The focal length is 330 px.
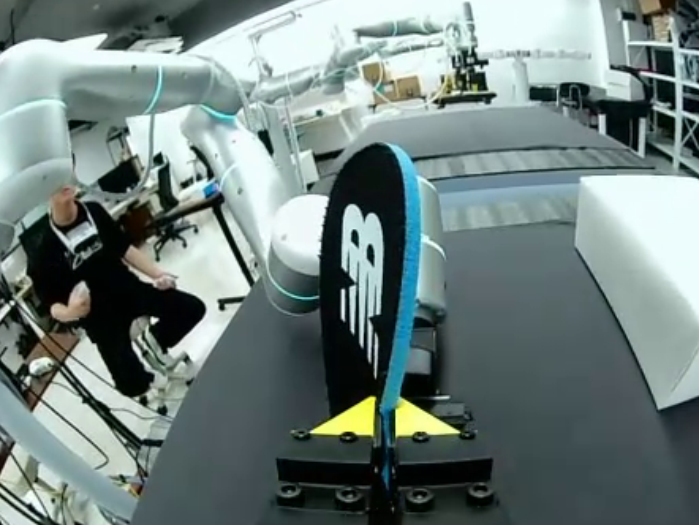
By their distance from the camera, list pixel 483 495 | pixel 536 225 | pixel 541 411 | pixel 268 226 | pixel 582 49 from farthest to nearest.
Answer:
1. pixel 582 49
2. pixel 536 225
3. pixel 268 226
4. pixel 541 411
5. pixel 483 495

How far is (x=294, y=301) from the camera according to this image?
0.424 meters

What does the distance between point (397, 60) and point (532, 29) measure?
1857 mm

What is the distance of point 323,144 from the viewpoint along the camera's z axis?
14.078 ft

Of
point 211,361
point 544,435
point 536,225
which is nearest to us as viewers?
point 544,435

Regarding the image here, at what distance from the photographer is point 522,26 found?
3027 millimetres

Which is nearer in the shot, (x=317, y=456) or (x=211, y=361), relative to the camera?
(x=317, y=456)

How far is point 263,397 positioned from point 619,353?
19.73 inches

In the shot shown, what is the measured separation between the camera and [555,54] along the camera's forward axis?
2.587 m

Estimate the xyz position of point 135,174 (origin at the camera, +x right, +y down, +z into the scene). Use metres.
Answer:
(-3.483, -1.426, 4.420)

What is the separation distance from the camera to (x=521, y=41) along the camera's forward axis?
315.2cm

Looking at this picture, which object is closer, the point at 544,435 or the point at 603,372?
the point at 544,435

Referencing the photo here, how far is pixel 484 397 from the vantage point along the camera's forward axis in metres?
0.347

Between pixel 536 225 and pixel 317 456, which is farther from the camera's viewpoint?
pixel 536 225

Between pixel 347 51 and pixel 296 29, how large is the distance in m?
0.797

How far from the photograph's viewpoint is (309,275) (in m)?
0.377

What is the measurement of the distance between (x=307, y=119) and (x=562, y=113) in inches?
123.24

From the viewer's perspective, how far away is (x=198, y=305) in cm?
152.1

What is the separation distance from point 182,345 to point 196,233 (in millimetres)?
2347

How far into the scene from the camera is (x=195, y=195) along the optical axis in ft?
5.861

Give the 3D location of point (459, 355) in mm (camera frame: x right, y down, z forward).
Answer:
(145, 124, 414)

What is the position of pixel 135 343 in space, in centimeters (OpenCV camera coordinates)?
(-119.6, 42.5, 151.9)

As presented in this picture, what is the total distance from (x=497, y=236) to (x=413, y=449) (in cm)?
63.1
